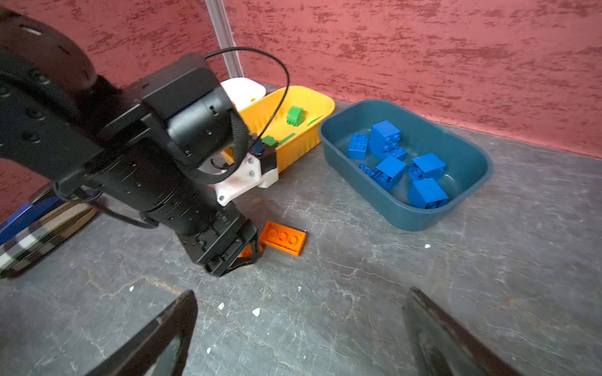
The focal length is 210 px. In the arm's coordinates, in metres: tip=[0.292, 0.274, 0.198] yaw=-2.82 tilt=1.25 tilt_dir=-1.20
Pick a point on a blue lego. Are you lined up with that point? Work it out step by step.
Blue lego: at (427, 166)
Going straight down, the gripper lands at: (321, 362)
Gap right in the image ≈ 0.191 m
Gap up in the image ≈ 0.220 m
Image right, in the arm's axes = (cos(yaw), sin(yaw)) = (cos(-2.82), sin(-2.82)) = (-0.949, -0.316)
Image up, in the arm's axes = (-sin(yaw), cos(yaw)) = (0.316, -0.949)
Move = gap right * image right + gap up * image up = 0.191 * (-0.949, -0.316) + 0.220 * (0.316, -0.949) = (-0.112, -0.269) m
New position = tip + move = (0.292, 0.274) + (-0.112, -0.269) = (0.180, 0.005) m
Length of the move = sqrt((-0.112)^2 + (-0.269)^2) = 0.291 m
Lined up (within 0.02 m)? 0.291 >= 0.02, so no
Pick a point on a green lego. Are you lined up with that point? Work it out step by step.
Green lego: at (295, 116)
Going straight down, the gripper lands at: (321, 362)
Gap right in the image ≈ -0.019 m
Gap up in the image ≈ 0.415 m
Image right, in the arm's axes = (cos(yaw), sin(yaw)) = (cos(-2.82), sin(-2.82)) = (-0.949, -0.316)
Image up, in the arm's axes = (-sin(yaw), cos(yaw)) = (0.316, -0.949)
Move = gap right * image right + gap up * image up = -0.019 * (-0.949, -0.316) + 0.415 * (0.316, -0.949) = (0.149, -0.388) m
New position = tip + move = (0.292, 0.274) + (0.149, -0.388) = (0.441, -0.114) m
Length of the move = sqrt(0.149^2 + (-0.388)^2) = 0.416 m
Lined up (within 0.02 m)? 0.416 >= 0.02, so no
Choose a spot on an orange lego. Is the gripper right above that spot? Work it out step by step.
Orange lego: at (279, 237)
Going straight down, the gripper lands at: (321, 362)
Gap right in the image ≈ -0.048 m
Gap up in the image ≈ 0.136 m
Image right, in the arm's axes = (cos(yaw), sin(yaw)) = (cos(-2.82), sin(-2.82)) = (-0.949, -0.316)
Image up, in the arm's axes = (-sin(yaw), cos(yaw)) = (0.316, -0.949)
Move = gap right * image right + gap up * image up = -0.048 * (-0.949, -0.316) + 0.136 * (0.316, -0.949) = (0.089, -0.114) m
New position = tip + move = (0.292, 0.274) + (0.089, -0.114) = (0.381, 0.160) m
Length of the move = sqrt(0.089^2 + (-0.114)^2) = 0.145 m
Lined up (within 0.02 m)? 0.145 >= 0.02, so no
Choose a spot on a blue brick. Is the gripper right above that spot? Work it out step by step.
Blue brick: at (358, 145)
Going straight down, the gripper lands at: (321, 362)
Gap right in the image ≈ 0.100 m
Gap up in the image ≈ 0.301 m
Image right, in the arm's axes = (cos(yaw), sin(yaw)) = (cos(-2.82), sin(-2.82)) = (-0.949, -0.316)
Image up, in the arm's axes = (-sin(yaw), cos(yaw)) = (0.316, -0.949)
Move = gap right * image right + gap up * image up = 0.100 * (-0.949, -0.316) + 0.301 * (0.316, -0.949) = (0.000, -0.317) m
New position = tip + move = (0.292, 0.274) + (0.000, -0.317) = (0.292, -0.043) m
Length of the move = sqrt(0.000^2 + (-0.317)^2) = 0.317 m
Lined up (within 0.02 m)? 0.317 >= 0.02, so no
